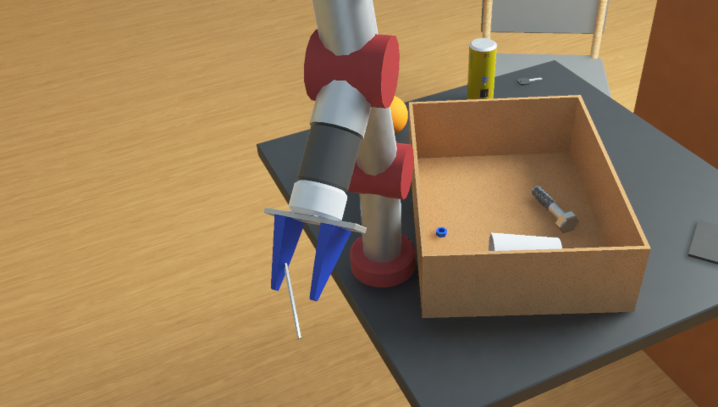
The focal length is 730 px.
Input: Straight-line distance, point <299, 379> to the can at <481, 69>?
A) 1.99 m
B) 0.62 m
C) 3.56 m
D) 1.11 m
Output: D
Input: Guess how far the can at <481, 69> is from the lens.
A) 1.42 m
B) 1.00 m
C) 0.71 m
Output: A
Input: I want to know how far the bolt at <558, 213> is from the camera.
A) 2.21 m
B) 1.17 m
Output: B
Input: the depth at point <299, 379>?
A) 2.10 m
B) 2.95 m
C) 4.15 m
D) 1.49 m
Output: A
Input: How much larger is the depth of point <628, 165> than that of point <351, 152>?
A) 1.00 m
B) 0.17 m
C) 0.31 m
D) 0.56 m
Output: D
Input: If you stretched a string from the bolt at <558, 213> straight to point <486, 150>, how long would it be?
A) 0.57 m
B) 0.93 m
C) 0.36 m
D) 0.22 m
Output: D
